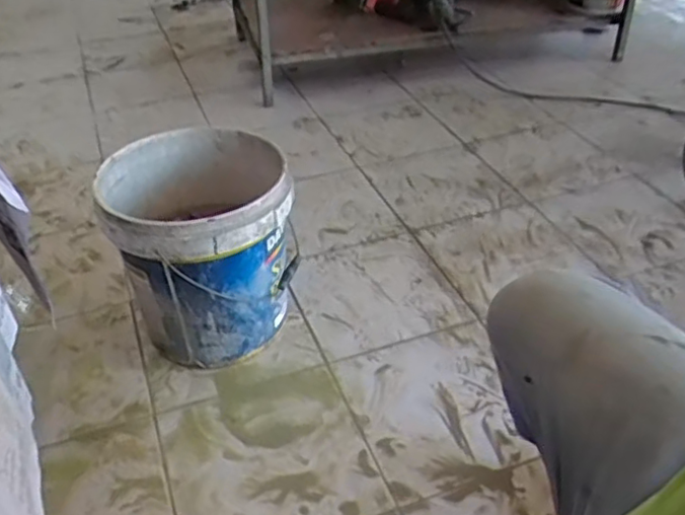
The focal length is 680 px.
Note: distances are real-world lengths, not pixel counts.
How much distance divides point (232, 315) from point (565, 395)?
64.7 cm

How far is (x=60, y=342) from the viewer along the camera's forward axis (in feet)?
4.15

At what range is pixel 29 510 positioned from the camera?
563 mm

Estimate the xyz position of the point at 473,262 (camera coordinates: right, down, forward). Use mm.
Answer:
(283, 10, 1460)

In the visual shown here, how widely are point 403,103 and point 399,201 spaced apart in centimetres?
64.7

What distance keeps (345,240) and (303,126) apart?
27.92 inches

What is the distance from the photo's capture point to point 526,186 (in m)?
1.74

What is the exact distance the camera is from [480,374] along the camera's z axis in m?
1.19

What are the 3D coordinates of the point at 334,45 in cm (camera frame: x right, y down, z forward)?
(-2.6, -72.3, 230.4)

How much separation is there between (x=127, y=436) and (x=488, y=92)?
170.9cm

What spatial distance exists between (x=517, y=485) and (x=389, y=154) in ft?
3.63

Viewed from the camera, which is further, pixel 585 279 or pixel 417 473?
pixel 417 473

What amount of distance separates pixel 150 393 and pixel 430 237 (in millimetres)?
711

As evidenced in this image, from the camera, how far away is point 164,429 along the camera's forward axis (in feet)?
3.60

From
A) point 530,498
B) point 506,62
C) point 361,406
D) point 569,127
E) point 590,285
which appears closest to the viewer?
point 590,285

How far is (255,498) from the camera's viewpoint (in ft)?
3.23

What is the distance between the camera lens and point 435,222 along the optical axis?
158.1 cm

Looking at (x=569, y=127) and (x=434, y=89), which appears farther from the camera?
(x=434, y=89)

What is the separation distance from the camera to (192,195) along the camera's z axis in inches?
50.34

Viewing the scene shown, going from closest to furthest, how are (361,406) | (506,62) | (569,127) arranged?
(361,406)
(569,127)
(506,62)

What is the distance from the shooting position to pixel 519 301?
2.116 feet

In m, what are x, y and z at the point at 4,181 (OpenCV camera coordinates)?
(-0.426, -0.095, 0.852)

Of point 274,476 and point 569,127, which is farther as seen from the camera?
point 569,127
